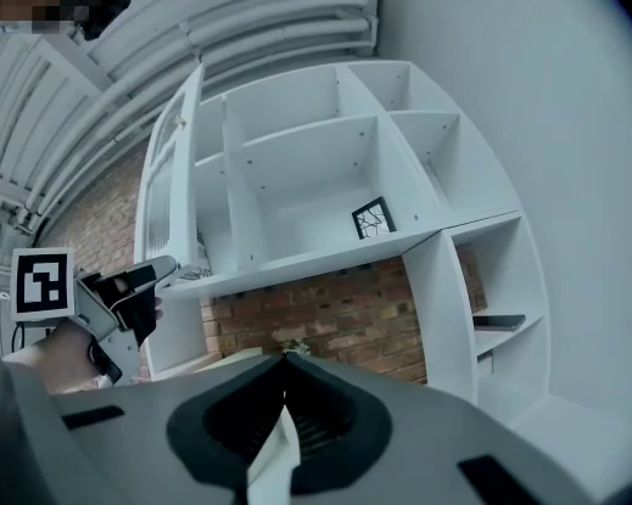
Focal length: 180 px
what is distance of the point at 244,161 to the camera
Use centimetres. 43.7
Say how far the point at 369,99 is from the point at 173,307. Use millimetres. 800
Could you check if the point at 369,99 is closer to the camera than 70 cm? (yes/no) Yes.
